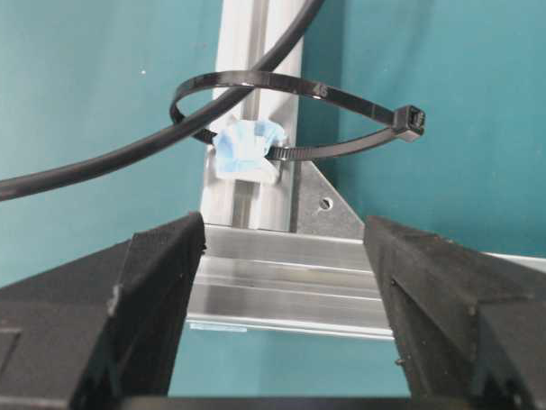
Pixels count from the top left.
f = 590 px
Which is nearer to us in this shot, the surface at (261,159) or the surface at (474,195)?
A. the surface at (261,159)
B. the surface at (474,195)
A. the surface at (261,159)
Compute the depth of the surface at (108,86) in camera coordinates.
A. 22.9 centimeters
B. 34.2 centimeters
A. 22.9 centimeters
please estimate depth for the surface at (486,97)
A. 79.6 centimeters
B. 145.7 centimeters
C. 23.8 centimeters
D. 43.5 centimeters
C. 23.8 centimeters
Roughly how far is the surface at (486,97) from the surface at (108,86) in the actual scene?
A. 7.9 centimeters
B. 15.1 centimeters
B. 15.1 centimeters
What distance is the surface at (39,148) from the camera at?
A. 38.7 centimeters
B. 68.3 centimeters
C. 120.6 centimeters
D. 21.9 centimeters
D. 21.9 centimeters
